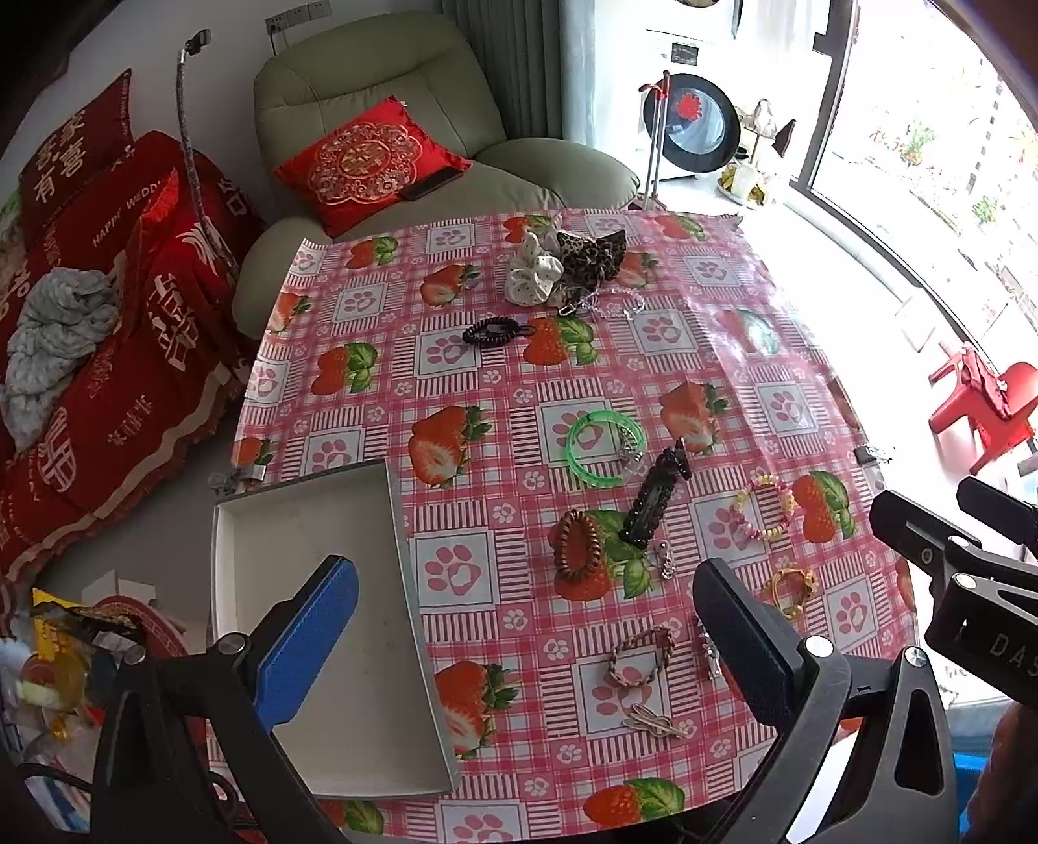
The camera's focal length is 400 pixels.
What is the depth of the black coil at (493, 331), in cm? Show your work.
Actual size ≈ 8.8 cm
Endpoints: (461, 337), (532, 325)
Size in the image = √((532 - 461)² + (337 - 325)²) = 72 px
Distance = focal length · actual size / size in the image = 400 · 8.8 / 72 = 48.9 cm
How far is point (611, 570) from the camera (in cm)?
33.9
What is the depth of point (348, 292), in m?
0.538
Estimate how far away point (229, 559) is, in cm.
33.5
